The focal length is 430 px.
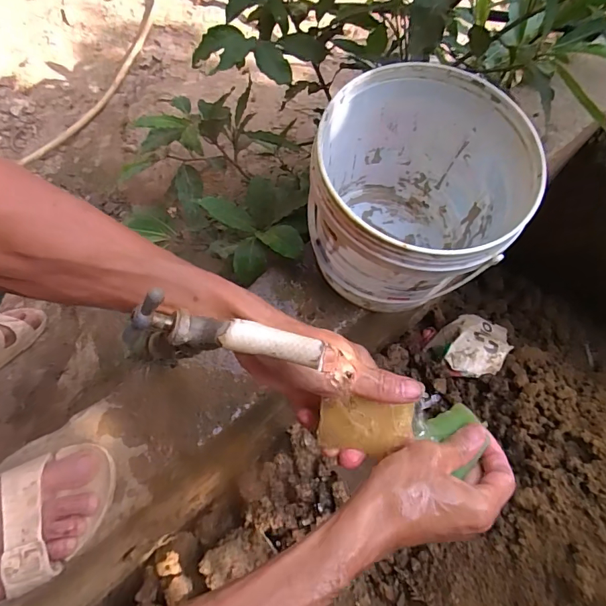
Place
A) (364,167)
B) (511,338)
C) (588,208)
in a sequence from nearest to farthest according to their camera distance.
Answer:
(364,167), (588,208), (511,338)

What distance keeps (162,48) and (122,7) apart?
26.3 cm

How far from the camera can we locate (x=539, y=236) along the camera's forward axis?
2.924ft

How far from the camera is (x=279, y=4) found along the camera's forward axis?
0.53 metres

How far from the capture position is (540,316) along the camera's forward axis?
3.218 ft

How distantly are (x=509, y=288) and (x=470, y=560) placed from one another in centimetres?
58.4

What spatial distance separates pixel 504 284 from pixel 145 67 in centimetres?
106.2

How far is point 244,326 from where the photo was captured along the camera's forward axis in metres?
0.27

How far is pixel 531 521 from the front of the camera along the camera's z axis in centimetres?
64.6

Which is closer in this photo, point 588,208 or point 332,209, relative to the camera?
point 332,209

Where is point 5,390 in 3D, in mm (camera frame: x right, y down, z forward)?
(-505, 149, 738)

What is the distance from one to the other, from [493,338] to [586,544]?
398 millimetres

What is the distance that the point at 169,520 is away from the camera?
63.2cm

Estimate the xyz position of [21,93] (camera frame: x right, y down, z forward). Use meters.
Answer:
(-0.743, -0.552, 1.144)

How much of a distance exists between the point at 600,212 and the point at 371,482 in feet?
2.46

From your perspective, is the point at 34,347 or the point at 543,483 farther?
the point at 34,347

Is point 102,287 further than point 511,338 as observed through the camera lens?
No

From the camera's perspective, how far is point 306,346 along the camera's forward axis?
10.43 inches

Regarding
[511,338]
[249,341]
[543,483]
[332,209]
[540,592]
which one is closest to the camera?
[249,341]

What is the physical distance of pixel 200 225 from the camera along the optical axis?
58.3cm

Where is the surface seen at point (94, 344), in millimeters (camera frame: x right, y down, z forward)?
(-370, 73, 771)

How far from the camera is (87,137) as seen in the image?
108.7 centimetres

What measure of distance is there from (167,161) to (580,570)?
3.370 ft
